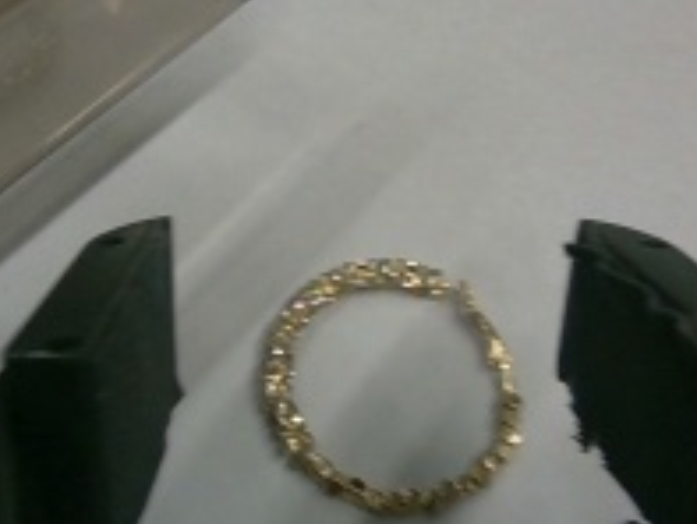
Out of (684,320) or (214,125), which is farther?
(214,125)

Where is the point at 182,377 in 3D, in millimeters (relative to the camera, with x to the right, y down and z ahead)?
(-27, 19, 124)

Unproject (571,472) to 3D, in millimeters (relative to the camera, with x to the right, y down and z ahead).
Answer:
(36, 34, 127)

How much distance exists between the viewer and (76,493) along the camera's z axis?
0.07 metres

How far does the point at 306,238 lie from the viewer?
14.2 cm

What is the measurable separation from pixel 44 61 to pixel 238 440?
6.3 centimetres

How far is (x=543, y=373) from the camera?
0.14 metres

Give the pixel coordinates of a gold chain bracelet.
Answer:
[394, 387]

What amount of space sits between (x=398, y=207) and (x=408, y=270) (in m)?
0.01

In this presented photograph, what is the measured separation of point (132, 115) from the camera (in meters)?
0.15

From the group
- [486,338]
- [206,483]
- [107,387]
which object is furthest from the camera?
[486,338]

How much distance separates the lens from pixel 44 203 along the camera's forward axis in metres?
0.14

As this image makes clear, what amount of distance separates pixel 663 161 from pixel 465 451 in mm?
81

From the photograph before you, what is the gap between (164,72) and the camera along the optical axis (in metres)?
0.16

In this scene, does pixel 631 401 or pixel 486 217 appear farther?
pixel 486 217

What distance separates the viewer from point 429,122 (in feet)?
0.53

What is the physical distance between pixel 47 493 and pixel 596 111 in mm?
141

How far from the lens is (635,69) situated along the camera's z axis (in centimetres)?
18.0
